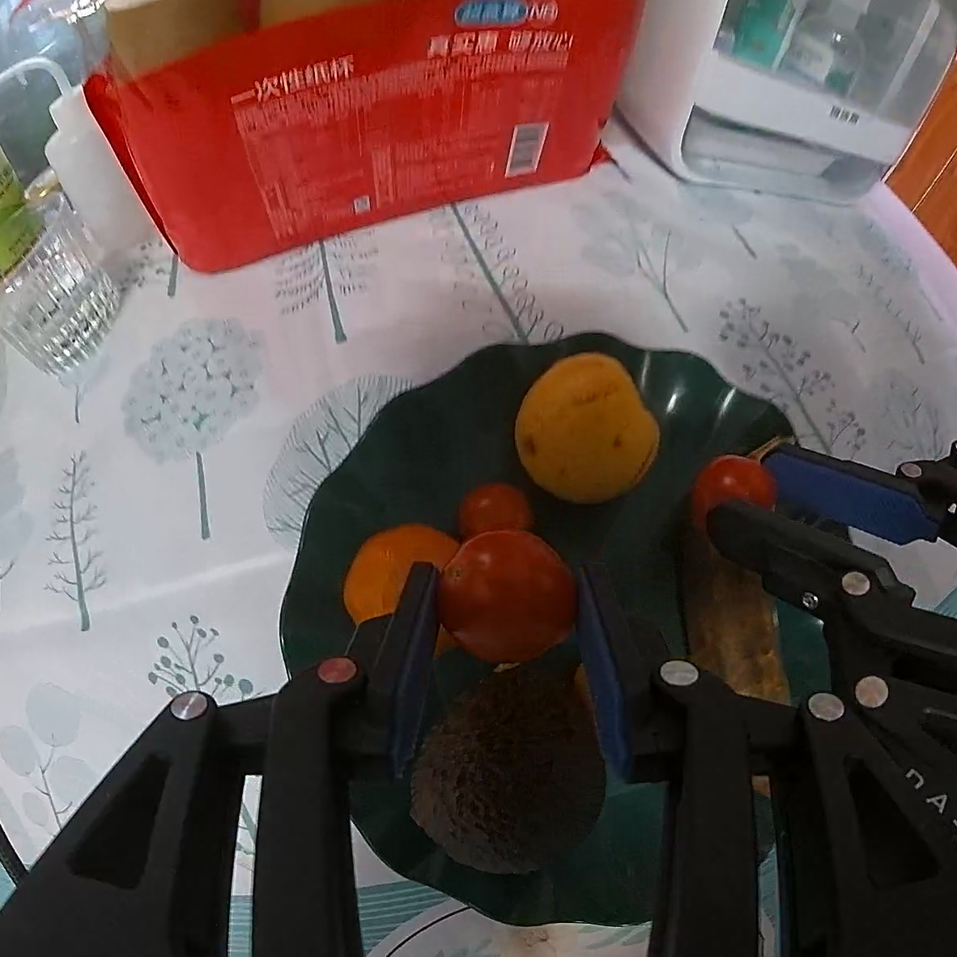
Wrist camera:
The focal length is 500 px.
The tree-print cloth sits 8 in from the camera.
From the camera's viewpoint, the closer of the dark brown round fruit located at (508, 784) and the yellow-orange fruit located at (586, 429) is the dark brown round fruit.
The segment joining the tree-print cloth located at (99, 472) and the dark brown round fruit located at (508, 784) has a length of 9 in.
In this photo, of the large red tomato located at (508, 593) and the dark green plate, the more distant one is the dark green plate.
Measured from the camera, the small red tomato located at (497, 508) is 7 in away.
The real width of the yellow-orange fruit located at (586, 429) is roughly 2 in.
